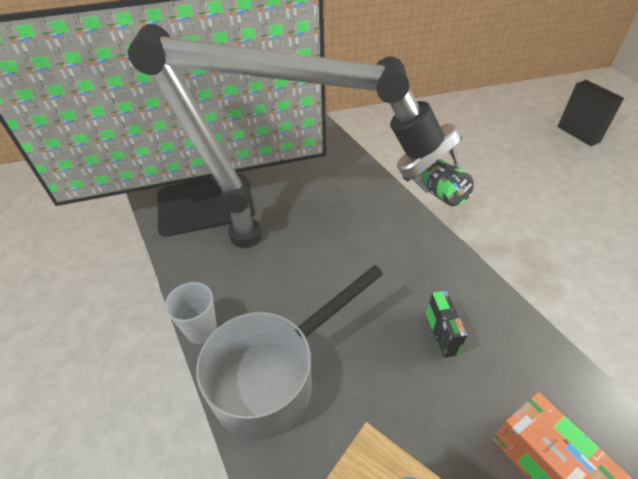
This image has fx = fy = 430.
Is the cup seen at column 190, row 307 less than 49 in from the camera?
yep
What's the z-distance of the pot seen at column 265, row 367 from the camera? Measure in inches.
I'd estimate 28.8 in.
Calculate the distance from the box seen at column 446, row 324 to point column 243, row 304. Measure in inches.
The distance is about 14.7 in.
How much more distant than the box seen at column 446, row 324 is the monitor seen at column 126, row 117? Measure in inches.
The monitor seen at column 126, row 117 is farther by 4.6 in.
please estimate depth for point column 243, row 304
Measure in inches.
Close to 32.5 in.
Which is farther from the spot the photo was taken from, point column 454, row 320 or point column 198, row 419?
point column 198, row 419
